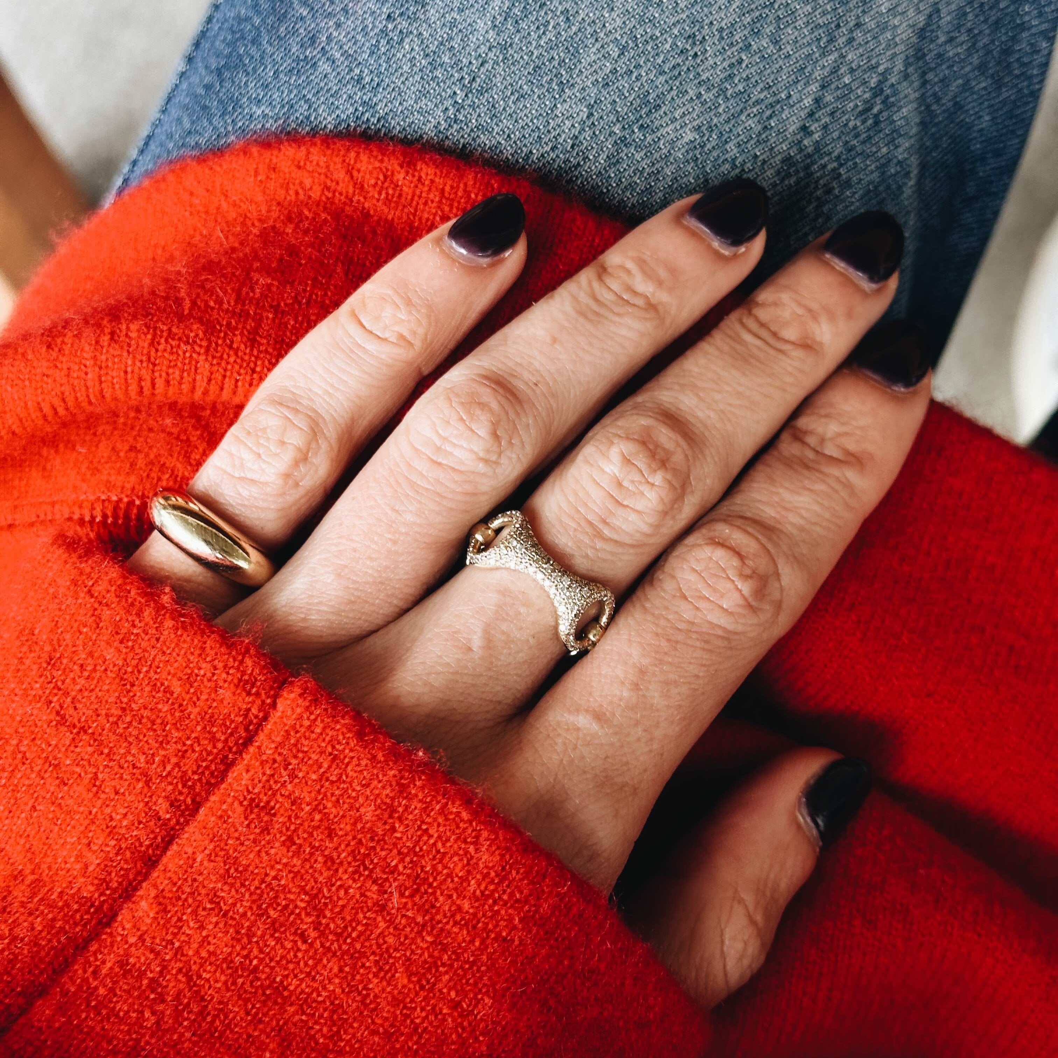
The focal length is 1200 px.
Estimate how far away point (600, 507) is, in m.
0.146
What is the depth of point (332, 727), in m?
0.126
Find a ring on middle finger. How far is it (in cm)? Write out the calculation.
Position in the image: (555, 578)
Edges: (479, 522), (604, 630)
Size in the image = sqrt((604 - 479)^2 + (630 - 522)^2) = 165 px
True size ≈ 2.0 cm
Distance = focal length * true size / size in the image = 1200 * 2.0 / 165 = 14.5 cm
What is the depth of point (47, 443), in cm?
15.0
